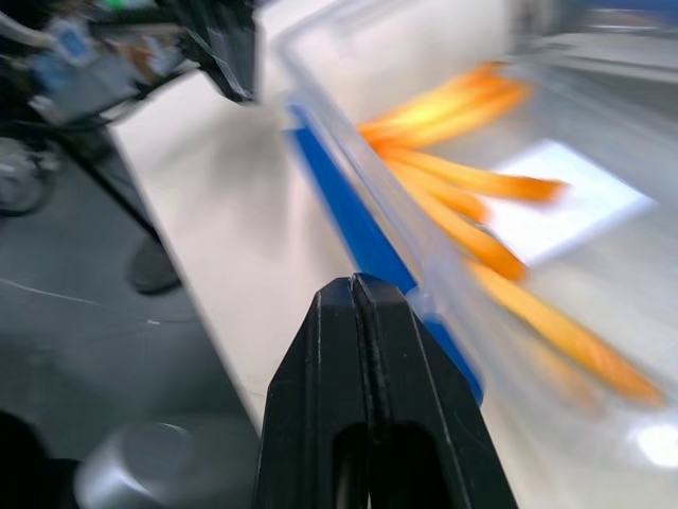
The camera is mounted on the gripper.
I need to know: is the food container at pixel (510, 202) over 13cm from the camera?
Yes.

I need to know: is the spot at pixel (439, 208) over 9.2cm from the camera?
Yes.

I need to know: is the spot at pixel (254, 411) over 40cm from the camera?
No.

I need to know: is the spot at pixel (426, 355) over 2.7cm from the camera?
Yes.

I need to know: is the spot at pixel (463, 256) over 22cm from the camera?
No.

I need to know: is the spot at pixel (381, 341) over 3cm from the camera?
Yes.

